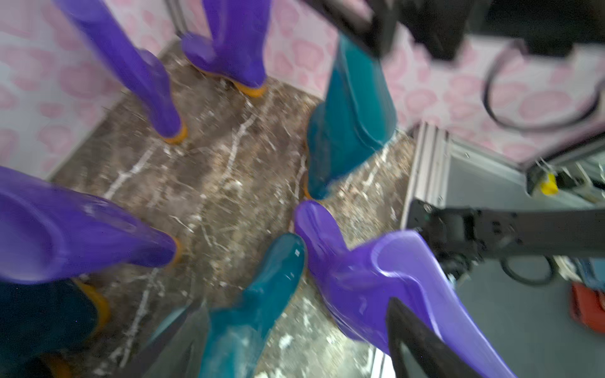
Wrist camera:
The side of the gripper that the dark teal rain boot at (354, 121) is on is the right.
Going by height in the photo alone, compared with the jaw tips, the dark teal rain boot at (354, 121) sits higher.
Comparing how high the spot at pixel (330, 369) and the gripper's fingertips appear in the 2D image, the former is lower.
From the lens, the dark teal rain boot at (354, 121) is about 22.5 cm away.
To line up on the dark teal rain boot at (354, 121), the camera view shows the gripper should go up.
